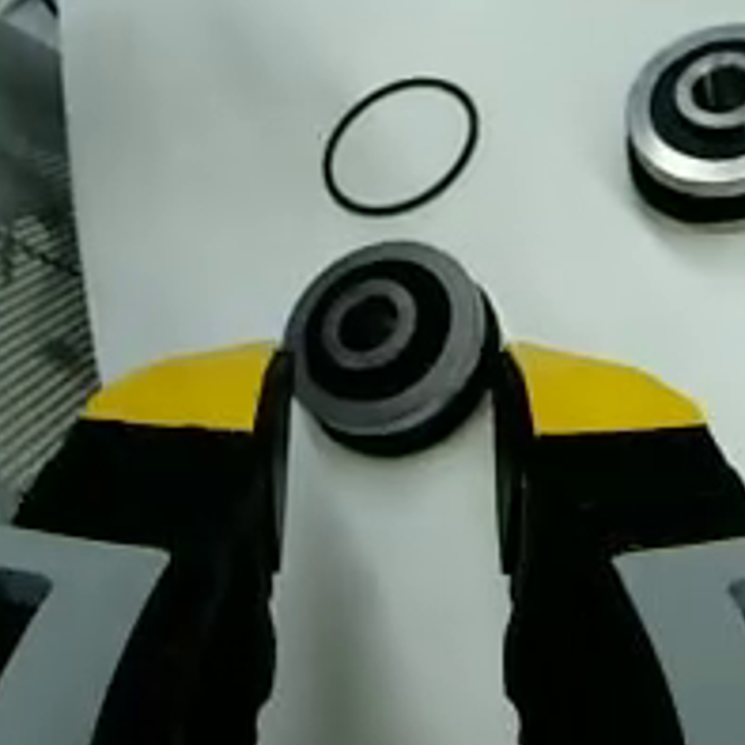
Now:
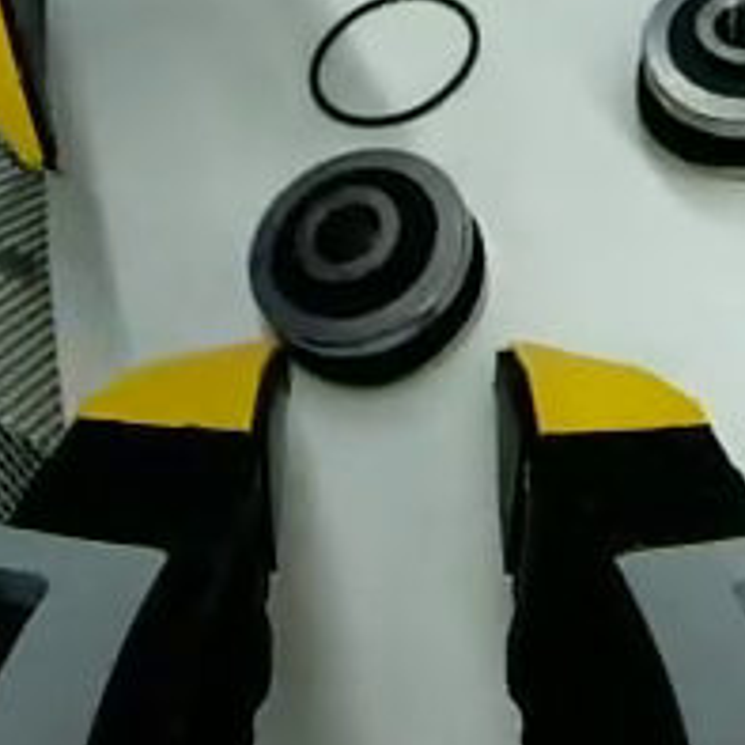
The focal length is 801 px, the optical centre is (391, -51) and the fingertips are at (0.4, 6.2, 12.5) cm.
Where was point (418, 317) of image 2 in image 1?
[438, 394]
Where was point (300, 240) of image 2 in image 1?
[326, 331]
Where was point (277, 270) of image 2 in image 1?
[308, 358]
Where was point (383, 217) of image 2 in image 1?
[401, 307]
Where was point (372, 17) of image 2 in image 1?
[377, 106]
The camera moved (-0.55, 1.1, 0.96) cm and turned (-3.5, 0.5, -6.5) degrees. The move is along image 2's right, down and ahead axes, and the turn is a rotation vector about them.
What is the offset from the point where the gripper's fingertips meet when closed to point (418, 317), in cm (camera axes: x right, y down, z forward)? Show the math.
In image 1: (438, 394)
Lens distortion: significant, but it mostly cancels in the depth
Without the rotation = (438, 394) rotated by (3.5, -0.5, 6.5) degrees = (383, 334)
Shift in x = 383 - 418 = -35 px
Pixels from centre = 383 - 391 = -8 px
Depth = (focal length * move right - pixels from centre * move ahead) / shift = (801 * (-0.55) - (-8) * 0.96) / (-35) = (-440.55 - (-7.68)) / (-35) = -432.87 / (-35) = 12.4 cm
Right of the camera: about 0.4 cm
Down from the camera: about 6.2 cm
Offset = (right, down, depth) - fingertips = (0.4, 6.2, 12.4) - (0.4, 6.2, 12.5) = (0.0, 0.0, -0.1) cm
If I closed now, would that point be between the fingertips? yes
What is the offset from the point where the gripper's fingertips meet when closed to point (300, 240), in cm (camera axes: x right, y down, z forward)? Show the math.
In image 1: (326, 331)
Lens distortion: too large to triangulate
Estimated depth: about 13.6 cm
Right of the camera: about -1.6 cm
Down from the camera: about 5.2 cm
Offset = (right, down, depth) - fingertips = (-1.6, 5.2, 13.6) - (0.4, 6.2, 12.5) = (-2.0, -1.0, 1.1) cm
If I closed now, would that point be between the fingertips? maybe
